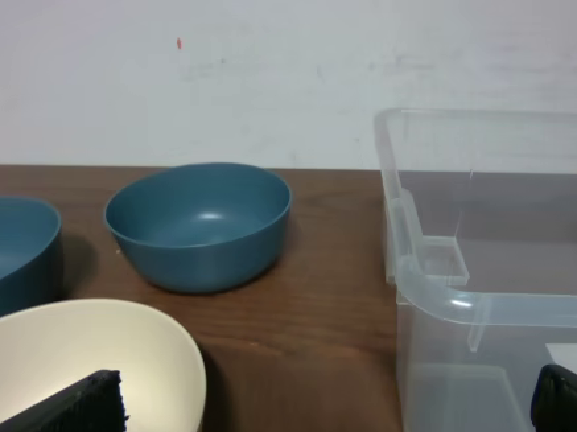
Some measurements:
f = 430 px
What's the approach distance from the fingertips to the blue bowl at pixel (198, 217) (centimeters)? ~36.0 centimeters
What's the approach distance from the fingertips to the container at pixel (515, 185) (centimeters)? ~31.8 centimeters
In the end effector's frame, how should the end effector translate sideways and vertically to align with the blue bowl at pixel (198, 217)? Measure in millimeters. 133 millimeters left and 113 millimeters down
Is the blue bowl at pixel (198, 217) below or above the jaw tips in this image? above
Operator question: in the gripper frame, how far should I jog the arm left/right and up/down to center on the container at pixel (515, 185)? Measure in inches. 7.3 inches right and 2.4 inches down
